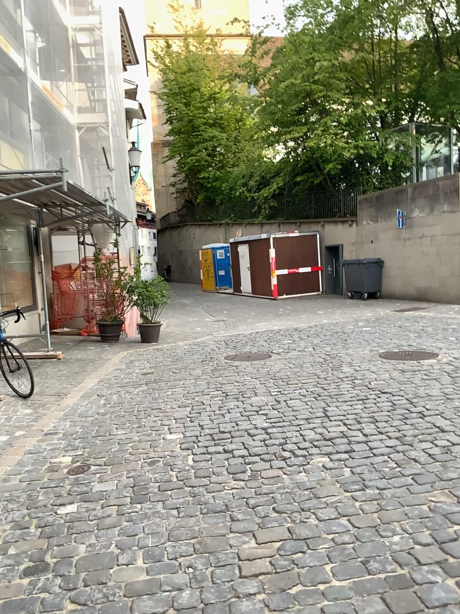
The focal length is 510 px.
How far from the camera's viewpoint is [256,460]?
3.68m

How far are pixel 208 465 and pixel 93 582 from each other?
4.37 ft

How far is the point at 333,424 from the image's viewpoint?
4328 mm

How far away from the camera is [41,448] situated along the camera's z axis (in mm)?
4145

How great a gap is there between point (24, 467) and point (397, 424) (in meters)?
2.94

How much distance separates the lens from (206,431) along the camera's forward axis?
434 cm

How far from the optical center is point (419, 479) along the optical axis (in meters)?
3.20

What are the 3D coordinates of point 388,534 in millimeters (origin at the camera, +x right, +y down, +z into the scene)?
(804, 1173, 2617)

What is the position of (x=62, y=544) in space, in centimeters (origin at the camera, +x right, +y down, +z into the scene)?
(-90, 128, 274)

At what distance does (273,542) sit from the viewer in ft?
8.63

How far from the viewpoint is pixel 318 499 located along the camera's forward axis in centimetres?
305

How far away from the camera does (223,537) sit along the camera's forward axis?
8.88 feet

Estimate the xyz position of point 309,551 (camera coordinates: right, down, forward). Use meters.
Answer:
(0.39, 1.22, 2.53)

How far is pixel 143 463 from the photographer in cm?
374
